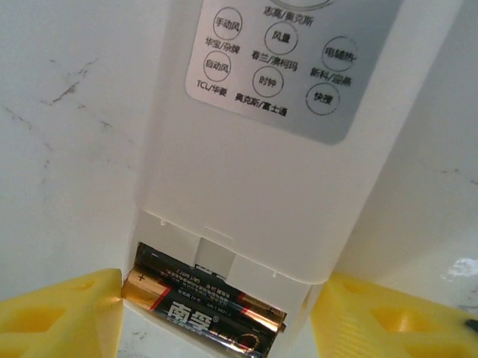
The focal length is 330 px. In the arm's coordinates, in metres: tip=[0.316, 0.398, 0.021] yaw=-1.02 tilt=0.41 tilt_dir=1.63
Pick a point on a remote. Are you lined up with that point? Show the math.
Remote: at (284, 166)
Spot straight below the gripper: (218, 286)
Error right in the image ~ 0.018 m
Error up in the image ~ 0.039 m
Image right, in the arm's axes = (cos(yaw), sin(yaw)) = (cos(-1.02), sin(-1.02)) = (0.523, -0.852)
Image up, in the arm's axes = (-sin(yaw), cos(yaw)) = (0.852, 0.523)
Move = error right * image right + error up * image up = 0.018 * (0.523, -0.852) + 0.039 * (0.852, 0.523) = (0.043, 0.005) m
Goal = tip + move = (0.316, 0.398) + (0.043, 0.005) = (0.359, 0.403) m
Length of the move = sqrt(0.043**2 + 0.005**2) = 0.043 m
Lined up (within 0.02 m)? 0.043 >= 0.02, so no
